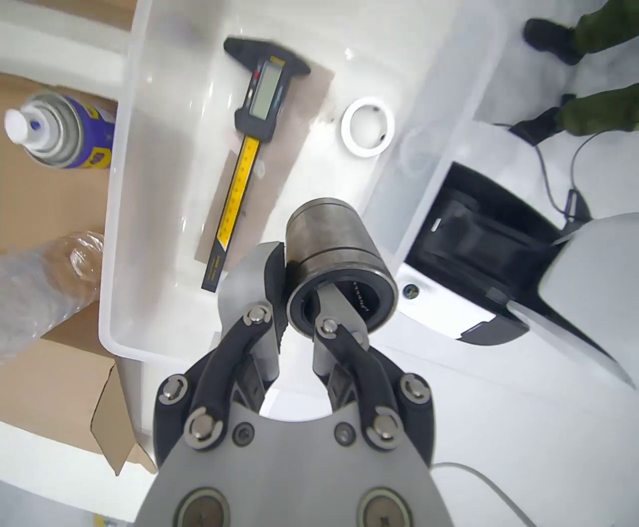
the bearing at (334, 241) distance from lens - 0.120 m
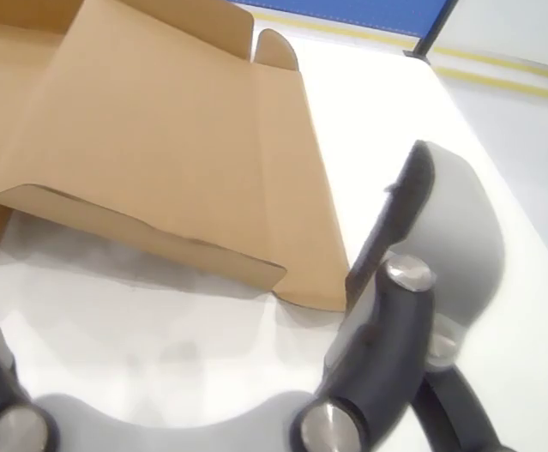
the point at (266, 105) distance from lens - 0.442 m
